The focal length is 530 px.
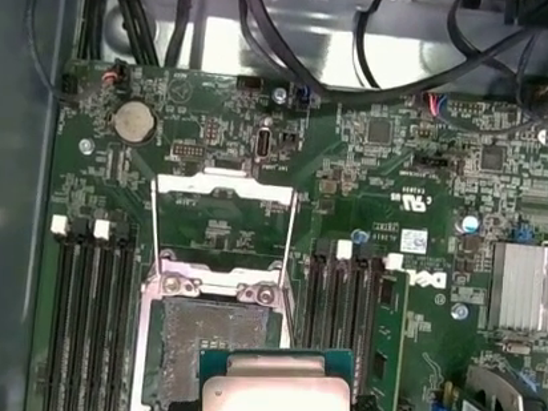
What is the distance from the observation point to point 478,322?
26.8cm

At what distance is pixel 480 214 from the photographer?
0.271 meters

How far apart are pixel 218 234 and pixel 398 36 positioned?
0.468 ft

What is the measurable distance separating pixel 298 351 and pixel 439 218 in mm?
140

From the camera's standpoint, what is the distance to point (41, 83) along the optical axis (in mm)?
244

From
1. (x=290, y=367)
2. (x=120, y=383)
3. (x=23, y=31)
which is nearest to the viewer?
(x=290, y=367)

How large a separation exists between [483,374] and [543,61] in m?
0.164

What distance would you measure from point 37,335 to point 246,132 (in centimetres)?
14.6

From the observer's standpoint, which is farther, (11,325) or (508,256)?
(508,256)

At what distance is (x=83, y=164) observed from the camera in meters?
0.261

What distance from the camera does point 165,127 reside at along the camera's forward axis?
0.264 metres

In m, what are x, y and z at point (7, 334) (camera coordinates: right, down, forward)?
(-0.122, 0.059, 0.233)

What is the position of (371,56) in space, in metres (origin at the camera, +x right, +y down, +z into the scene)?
(0.052, -0.079, 0.284)

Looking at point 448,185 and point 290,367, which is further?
point 448,185

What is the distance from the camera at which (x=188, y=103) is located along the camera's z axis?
26.6 cm

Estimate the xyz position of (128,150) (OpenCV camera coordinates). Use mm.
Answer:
(-74, -27, 263)

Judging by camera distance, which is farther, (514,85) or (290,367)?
(514,85)

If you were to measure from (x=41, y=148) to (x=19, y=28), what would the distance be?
60mm

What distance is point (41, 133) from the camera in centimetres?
25.0

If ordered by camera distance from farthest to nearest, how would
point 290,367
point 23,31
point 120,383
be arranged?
point 120,383, point 23,31, point 290,367

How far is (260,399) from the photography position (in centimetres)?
14.7

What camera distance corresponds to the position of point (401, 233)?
26.8 cm

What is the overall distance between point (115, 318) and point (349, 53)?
0.183 m
